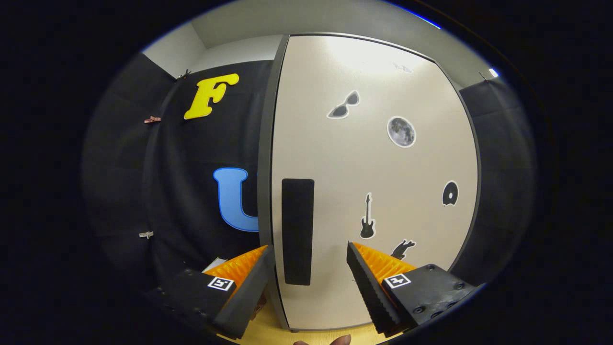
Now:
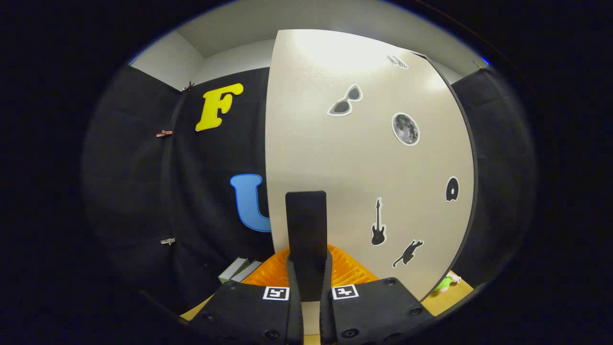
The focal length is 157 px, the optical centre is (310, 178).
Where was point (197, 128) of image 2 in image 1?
[186, 116]
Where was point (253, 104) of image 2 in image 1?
[247, 95]
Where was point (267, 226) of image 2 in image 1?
[251, 225]
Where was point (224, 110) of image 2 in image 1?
[216, 99]
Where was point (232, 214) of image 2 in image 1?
[214, 211]
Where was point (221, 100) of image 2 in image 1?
[215, 89]
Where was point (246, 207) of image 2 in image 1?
[229, 204]
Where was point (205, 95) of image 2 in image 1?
[199, 83]
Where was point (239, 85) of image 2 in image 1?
[235, 75]
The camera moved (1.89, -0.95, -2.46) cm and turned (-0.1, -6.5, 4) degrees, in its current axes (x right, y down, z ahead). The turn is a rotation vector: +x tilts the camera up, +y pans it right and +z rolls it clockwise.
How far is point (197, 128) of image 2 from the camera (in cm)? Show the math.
Same point in image 1: (186, 116)
Lens distortion: too large to triangulate
Depth by eye ≈ 71.1 cm
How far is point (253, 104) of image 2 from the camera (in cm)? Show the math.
Same point in image 1: (247, 95)
Lens distortion: too large to triangulate
Depth by eye ≈ 71.9 cm
